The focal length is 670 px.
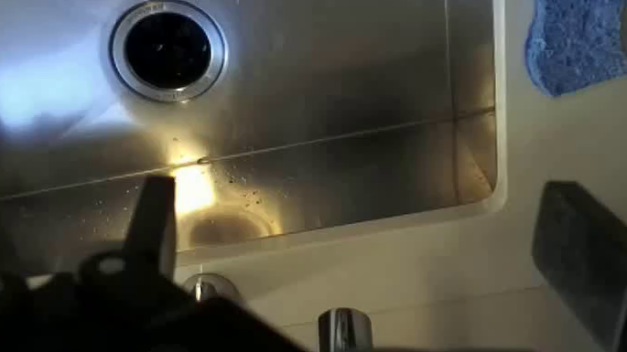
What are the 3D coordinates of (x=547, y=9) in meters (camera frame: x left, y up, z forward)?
(-0.162, 0.117, 0.488)

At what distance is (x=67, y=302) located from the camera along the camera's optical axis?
11.0cm

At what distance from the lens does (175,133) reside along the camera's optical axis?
2.410 feet

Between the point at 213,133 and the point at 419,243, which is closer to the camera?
the point at 419,243

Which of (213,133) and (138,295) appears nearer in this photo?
(138,295)

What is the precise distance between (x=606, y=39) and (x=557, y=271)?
39.6 cm

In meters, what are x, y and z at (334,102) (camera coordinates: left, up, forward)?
(-0.022, 0.080, 0.735)

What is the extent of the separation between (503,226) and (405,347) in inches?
5.75

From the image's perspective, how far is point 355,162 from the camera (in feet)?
2.44

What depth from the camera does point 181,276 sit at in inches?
25.12

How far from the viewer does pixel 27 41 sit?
2.126 feet

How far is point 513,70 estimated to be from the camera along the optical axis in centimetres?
54.0

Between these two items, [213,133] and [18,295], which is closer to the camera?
[18,295]

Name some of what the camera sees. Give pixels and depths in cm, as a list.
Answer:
- blue sponge (580,18): 49.6 cm
- sink (334,3): 66.6 cm

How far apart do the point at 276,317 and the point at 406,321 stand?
0.13 metres

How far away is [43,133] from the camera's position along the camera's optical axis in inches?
28.10

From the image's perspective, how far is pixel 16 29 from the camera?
639 mm

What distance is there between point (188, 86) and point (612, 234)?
1.983 feet
